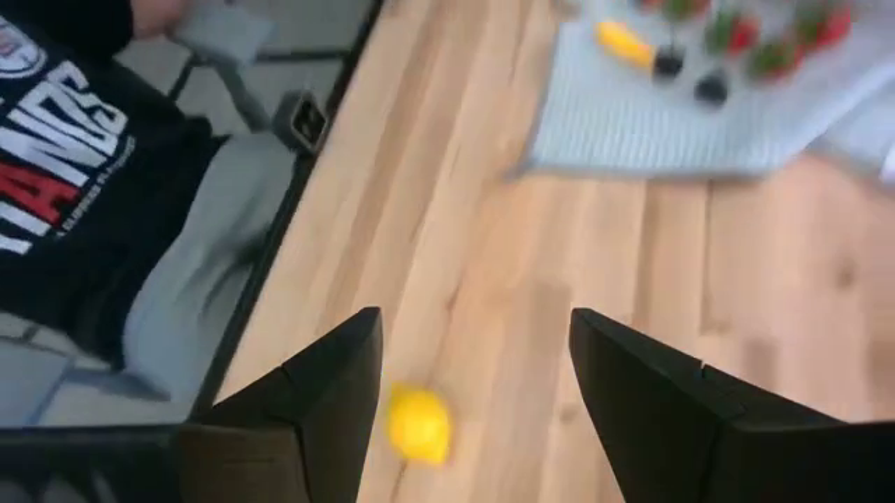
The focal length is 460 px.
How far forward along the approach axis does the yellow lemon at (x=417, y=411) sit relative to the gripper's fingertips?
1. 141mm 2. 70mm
1
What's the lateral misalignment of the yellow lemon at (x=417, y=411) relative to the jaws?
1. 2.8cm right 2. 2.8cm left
2
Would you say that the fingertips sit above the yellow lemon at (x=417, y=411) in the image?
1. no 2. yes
2
